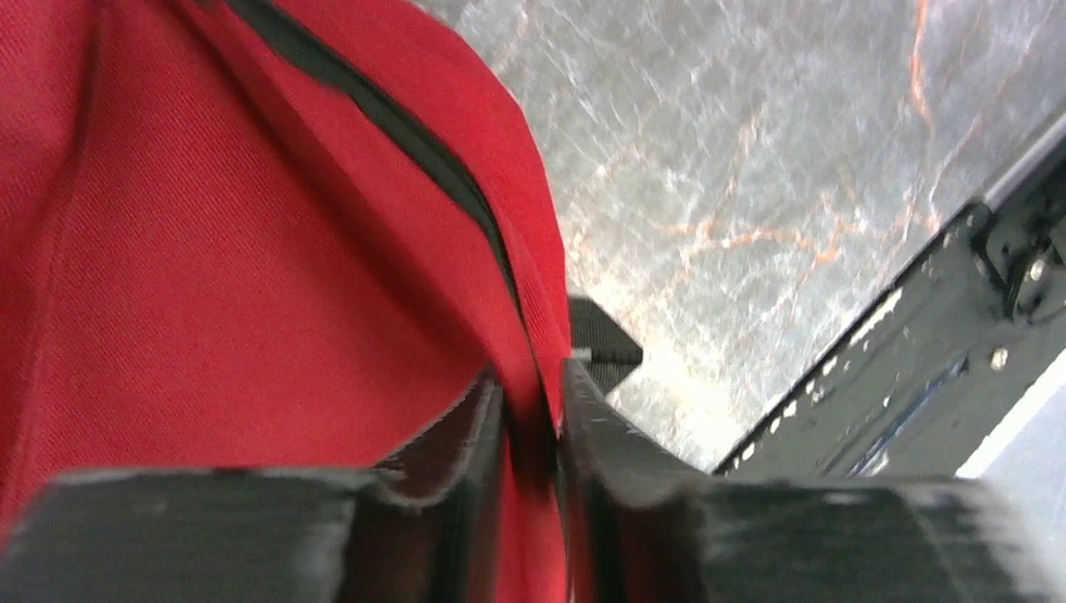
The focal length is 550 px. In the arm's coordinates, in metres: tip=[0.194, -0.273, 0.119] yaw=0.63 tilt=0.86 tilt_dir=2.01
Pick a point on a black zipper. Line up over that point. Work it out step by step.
Black zipper: at (287, 37)
Spot straight below the gripper: (487, 333)
Offset right in the picture ≈ -0.069 m
Offset up in the picture ≈ 0.099 m
Picture right, in the arm's axes = (cos(yaw), sin(yaw)) = (cos(0.63), sin(0.63)) = (0.808, 0.589)
Picture up, in the arm's axes = (-sin(yaw), cos(yaw)) = (-0.589, 0.808)
Move = offset right * picture right + offset up * picture up = -0.069 * (0.808, 0.589) + 0.099 * (-0.589, 0.808) = (-0.114, 0.039) m
Target = tip + move = (0.194, -0.273) + (-0.114, 0.039) = (0.080, -0.234) m
Distance to move = sqrt((-0.114)^2 + 0.039^2) = 0.120 m
Lined up before the move (within 0.02 m)? 0.120 >= 0.02, so no
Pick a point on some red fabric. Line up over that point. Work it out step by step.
Red fabric: at (257, 308)
Spot straight below the gripper: (487, 333)
Offset right in the picture ≈ -0.082 m
Offset up in the picture ≈ 0.016 m
Picture right, in the arm's axes = (cos(yaw), sin(yaw)) = (cos(0.63), sin(0.63)) = (0.808, 0.589)
Picture up, in the arm's axes = (-sin(yaw), cos(yaw)) = (-0.589, 0.808)
Move = offset right * picture right + offset up * picture up = -0.082 * (0.808, 0.589) + 0.016 * (-0.589, 0.808) = (-0.076, -0.035) m
Target = tip + move = (0.194, -0.273) + (-0.076, -0.035) = (0.118, -0.308) m
Distance to move = sqrt((-0.076)^2 + (-0.035)^2) = 0.084 m
Lined up before the move (within 0.02 m)? 0.084 >= 0.02, so no
